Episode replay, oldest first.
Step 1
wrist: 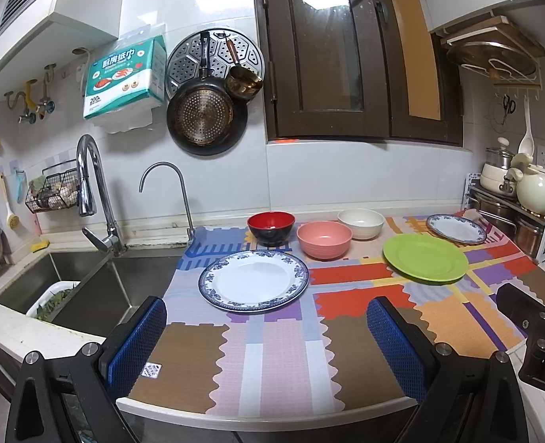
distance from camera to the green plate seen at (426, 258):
47 cm
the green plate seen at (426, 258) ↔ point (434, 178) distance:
34 cm
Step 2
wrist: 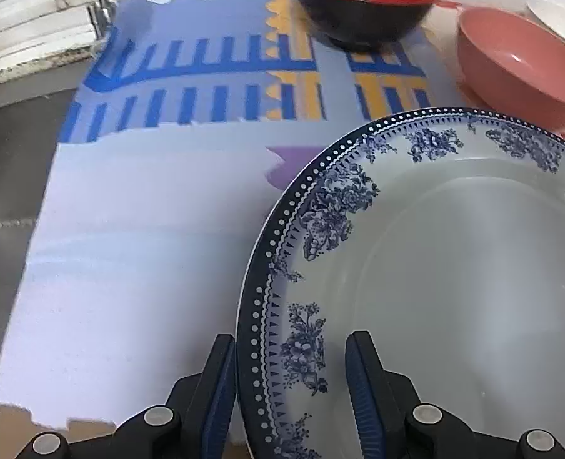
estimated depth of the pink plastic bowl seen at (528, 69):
25 cm
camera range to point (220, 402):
9 cm
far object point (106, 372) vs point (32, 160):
Point (32, 160)
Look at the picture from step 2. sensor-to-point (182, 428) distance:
7 cm
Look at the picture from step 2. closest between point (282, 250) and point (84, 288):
Point (282, 250)
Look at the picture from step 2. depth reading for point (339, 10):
22 cm
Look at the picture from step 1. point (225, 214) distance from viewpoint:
69 cm
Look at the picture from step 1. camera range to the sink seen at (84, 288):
47 cm
